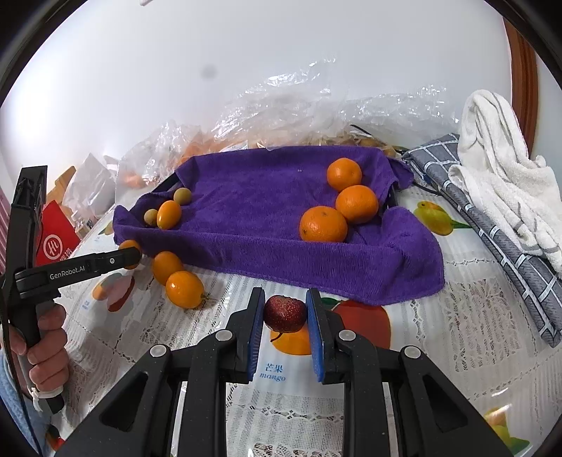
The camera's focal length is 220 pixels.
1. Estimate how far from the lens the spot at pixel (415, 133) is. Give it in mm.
276mm
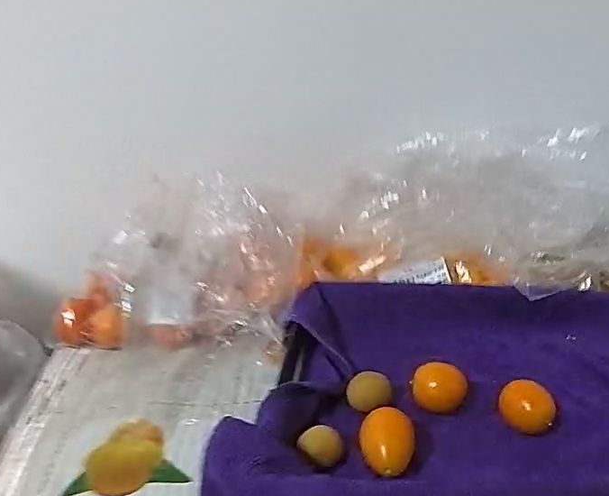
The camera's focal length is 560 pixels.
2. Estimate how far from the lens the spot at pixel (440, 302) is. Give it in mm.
414mm
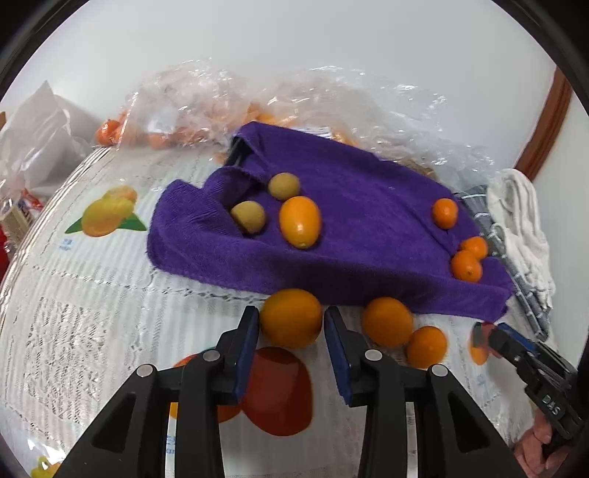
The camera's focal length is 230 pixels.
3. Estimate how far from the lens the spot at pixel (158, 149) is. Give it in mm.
221mm
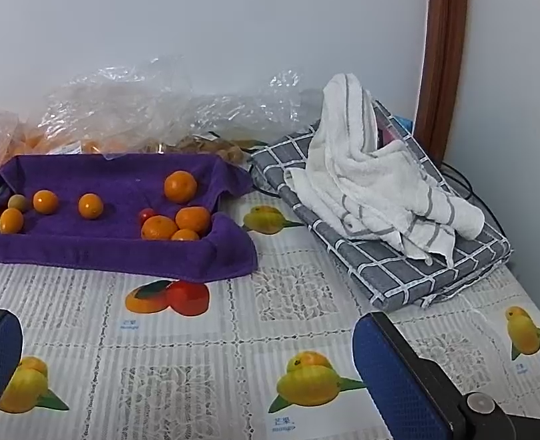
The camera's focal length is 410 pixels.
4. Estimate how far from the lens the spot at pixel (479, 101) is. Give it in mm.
609mm
